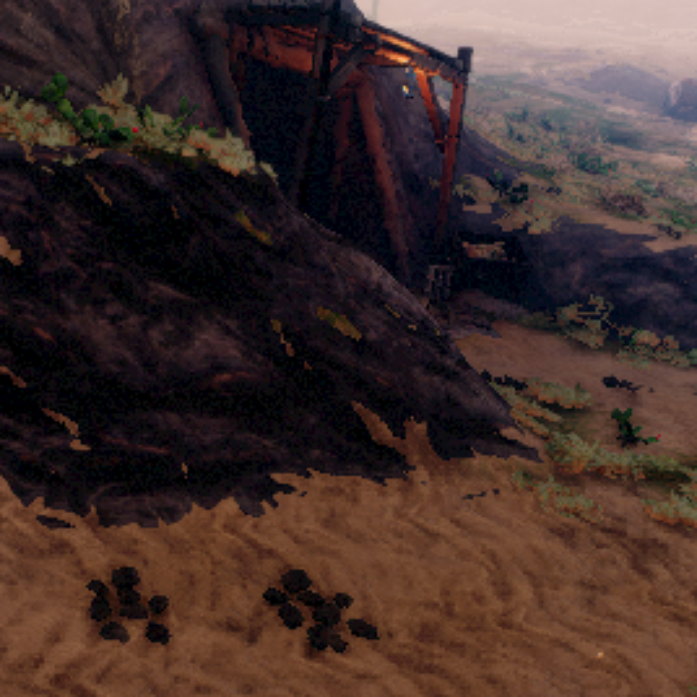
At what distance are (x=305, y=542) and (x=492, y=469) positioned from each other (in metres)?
2.41

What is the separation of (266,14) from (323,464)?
1019 cm

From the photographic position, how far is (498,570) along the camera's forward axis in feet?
19.7

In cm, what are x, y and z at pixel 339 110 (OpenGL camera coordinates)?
(-24, 494, -1909)

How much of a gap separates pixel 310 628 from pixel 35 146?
4790 mm

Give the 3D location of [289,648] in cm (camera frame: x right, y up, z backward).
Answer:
(-34, -174, -456)

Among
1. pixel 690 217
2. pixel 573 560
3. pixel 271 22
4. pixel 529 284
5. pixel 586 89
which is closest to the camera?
pixel 573 560

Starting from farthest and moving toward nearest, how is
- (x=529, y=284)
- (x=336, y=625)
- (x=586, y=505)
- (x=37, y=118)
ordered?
(x=529, y=284) → (x=37, y=118) → (x=586, y=505) → (x=336, y=625)

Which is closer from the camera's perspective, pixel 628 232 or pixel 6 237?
pixel 6 237

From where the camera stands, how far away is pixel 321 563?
5.63 meters

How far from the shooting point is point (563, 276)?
61.2 feet

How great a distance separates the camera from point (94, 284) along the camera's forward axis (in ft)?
22.3

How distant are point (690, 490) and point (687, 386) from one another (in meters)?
6.39

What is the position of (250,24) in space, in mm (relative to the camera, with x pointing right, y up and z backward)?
(-1683, 5297, -15119)

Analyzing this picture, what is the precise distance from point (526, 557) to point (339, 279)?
3606 mm

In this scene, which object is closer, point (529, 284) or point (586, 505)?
point (586, 505)

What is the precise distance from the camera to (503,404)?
9720 mm

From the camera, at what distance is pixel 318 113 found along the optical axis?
13851mm

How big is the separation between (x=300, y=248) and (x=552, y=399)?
16.0 ft

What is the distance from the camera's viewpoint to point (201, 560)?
206 inches

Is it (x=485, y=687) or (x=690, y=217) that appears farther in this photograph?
(x=690, y=217)

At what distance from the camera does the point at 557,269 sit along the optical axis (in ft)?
61.7

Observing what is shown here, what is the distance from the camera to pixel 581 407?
38.4 ft
